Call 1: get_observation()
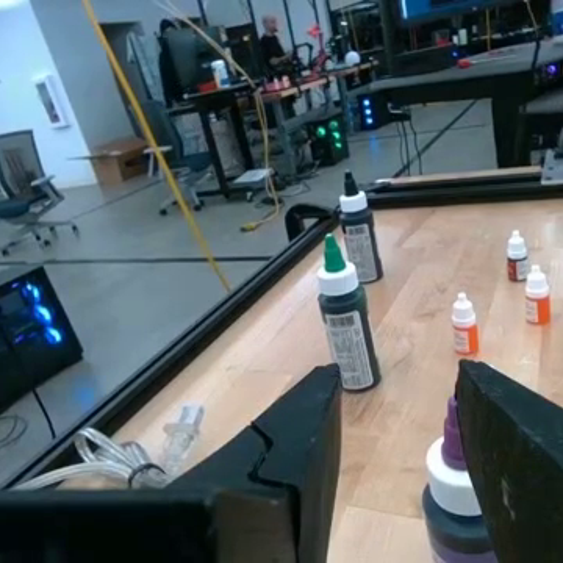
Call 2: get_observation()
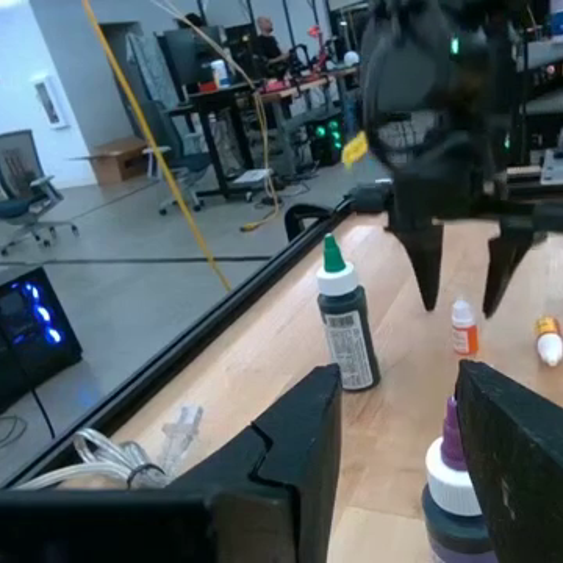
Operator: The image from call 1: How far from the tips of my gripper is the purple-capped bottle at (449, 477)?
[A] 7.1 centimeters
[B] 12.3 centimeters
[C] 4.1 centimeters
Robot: B
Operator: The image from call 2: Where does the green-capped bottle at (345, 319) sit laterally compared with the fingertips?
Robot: Left by 1.3 centimeters
